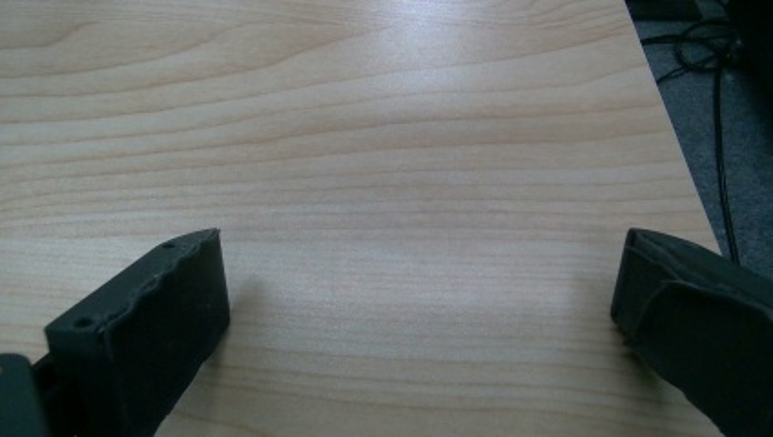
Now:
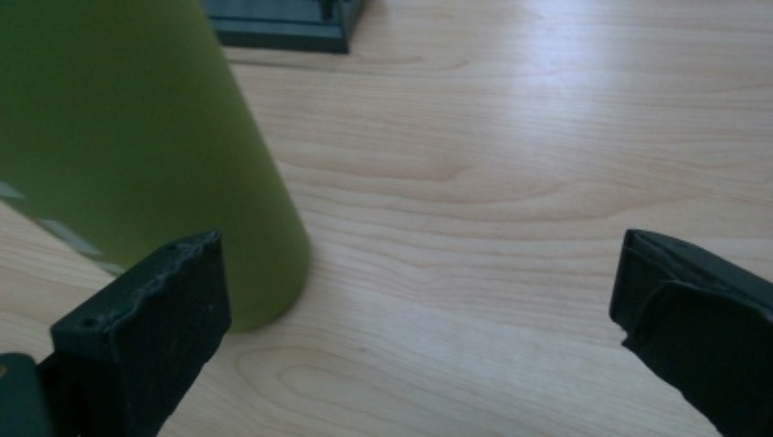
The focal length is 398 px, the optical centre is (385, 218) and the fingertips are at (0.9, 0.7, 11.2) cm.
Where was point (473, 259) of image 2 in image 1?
[61, 151]
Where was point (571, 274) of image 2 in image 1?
[205, 148]
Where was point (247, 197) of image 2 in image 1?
out of view
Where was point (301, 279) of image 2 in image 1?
out of view
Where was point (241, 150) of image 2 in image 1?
out of view
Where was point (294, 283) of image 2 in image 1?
out of view
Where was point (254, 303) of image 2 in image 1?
out of view
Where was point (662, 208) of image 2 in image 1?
[349, 46]
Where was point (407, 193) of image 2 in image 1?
out of view
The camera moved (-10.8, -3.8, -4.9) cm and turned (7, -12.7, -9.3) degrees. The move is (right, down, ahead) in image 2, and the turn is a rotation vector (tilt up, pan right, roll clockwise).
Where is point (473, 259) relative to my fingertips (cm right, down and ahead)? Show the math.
In image 1: (61, 151)
Lens distortion: small
With the camera's turn undone = (61, 151) rotated by (-7, 12.7, 9.3) degrees = (199, 168)
Disparity in x = 199 − 473 = -274 px
Pixels from centre = 199 − 385 = -186 px
Depth = (focal length × move right − pixels from centre × move ahead) ÷ disparity = (398 × (-10.8) − (-186) × (-4.9)) ÷ (-274) = (-4298.4 − 911.4) ÷ (-274) = -5209.8 ÷ (-274) = 19.0 cm
Right of the camera = (x − centre x) × depth ÷ focal length = (473 − 385) × 19.0 ÷ 398 = 4.2 cm
Down from the camera = (y − centre y) × depth ÷ focal length = (259 − 218) × 19.0 ÷ 398 = 2.0 cm
Offset = (right, down, depth) − fingertips = (4.2, 2.0, 19.0) − (0.9, 0.7, 11.2) = (3.3, 1.3, 7.8) cm
Would the fingertips close on that exact spot? no
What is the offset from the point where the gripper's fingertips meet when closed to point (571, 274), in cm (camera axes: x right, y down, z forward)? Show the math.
In image 1: (205, 148)
Lens distortion: small
With the camera's turn undone = (205, 148) rotated by (-7, 12.7, 9.3) degrees = (313, 181)
Disparity in x = 313 − 571 = -258 px
Pixels from centre = 313 − 385 = -72 px
Depth = (focal length × move right − pixels from centre × move ahead) ÷ disparity = (398 × (-10.8) − (-72) × (-4.9)) ÷ (-258) = (-4298.4 − 352.8) ÷ (-258) = -4651.2 ÷ (-258) = 18.0 cm
Right of the camera = (x − centre x) × depth ÷ focal length = (571 − 385) × 18.0 ÷ 398 = 8.4 cm
Down from the camera = (y − centre y) × depth ÷ focal length = (274 − 218) × 18.0 ÷ 398 = 2.5 cm
Offset = (right, down, depth) − fingertips = (8.4, 2.5, 18.0) − (0.9, 0.7, 11.2) = (7.5, 1.8, 6.8) cm
Would the fingertips close on that exact spot? no
